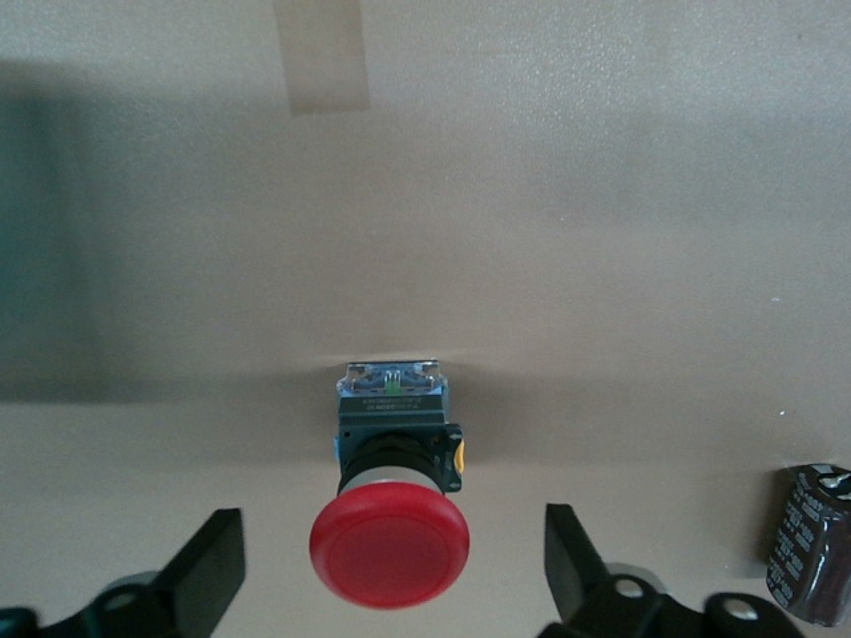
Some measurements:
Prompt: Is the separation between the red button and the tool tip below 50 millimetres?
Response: yes

